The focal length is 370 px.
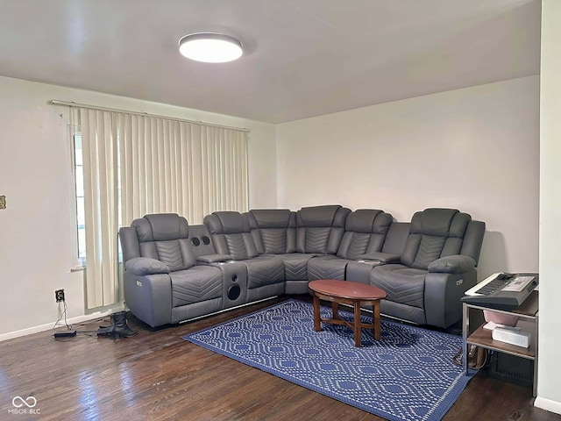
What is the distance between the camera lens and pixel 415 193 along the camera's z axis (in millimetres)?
4543

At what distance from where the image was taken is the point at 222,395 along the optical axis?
237 cm

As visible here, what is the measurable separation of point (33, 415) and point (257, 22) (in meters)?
2.75

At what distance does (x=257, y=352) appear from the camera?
298cm

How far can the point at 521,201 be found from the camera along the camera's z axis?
149 inches

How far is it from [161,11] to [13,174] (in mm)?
2359

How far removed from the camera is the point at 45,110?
365 cm

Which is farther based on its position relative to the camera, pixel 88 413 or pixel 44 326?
pixel 44 326

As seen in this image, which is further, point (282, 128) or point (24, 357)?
point (282, 128)

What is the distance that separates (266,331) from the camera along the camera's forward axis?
3.44m

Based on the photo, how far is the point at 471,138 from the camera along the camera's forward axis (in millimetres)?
4078

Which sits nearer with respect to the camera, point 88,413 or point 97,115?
point 88,413

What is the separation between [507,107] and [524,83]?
25 cm

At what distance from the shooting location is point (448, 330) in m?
3.40

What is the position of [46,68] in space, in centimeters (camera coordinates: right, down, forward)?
(-203, -122, 318)

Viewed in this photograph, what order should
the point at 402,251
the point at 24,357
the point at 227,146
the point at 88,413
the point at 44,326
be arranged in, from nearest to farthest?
the point at 88,413 < the point at 24,357 < the point at 44,326 < the point at 402,251 < the point at 227,146

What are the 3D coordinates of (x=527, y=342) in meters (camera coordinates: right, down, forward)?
(1.58, 0.84, 2.35)

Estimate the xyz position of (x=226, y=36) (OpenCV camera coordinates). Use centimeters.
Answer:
(-37, -120, 253)

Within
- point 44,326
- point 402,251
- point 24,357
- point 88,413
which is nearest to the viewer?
point 88,413

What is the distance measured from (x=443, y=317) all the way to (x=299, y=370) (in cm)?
145

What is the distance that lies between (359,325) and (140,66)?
288cm

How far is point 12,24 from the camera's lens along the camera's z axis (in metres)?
2.32

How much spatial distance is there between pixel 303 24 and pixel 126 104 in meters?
2.65
